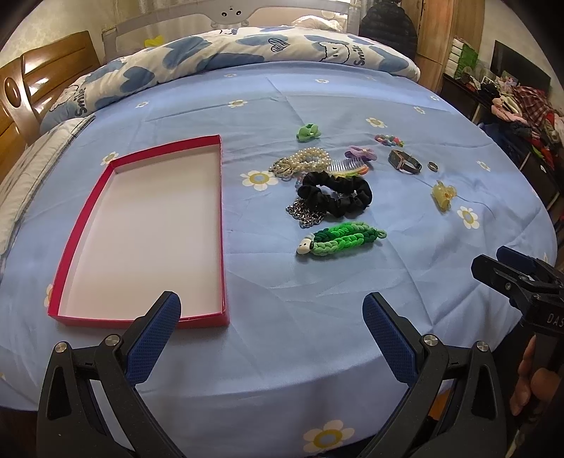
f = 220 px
Input: If I'm looking through this camera, how far away is the comb near (347, 166)? Tell me briefly.
Output: Roughly 30.4cm.
Input: From the camera, how far is the empty red tray near (153, 229)? Tell me briefly.
Output: About 23.2cm from the camera.
Input: Out of the green braided charm near (340, 240) and the rolled blue-and-white quilt near (226, 49), which is closer in? Tell me briefly.
Output: Should be the green braided charm.
Input: The spot at pixel (266, 85) nearer to the lens than the watch near (404, 162)? (Y/N)
Output: N.
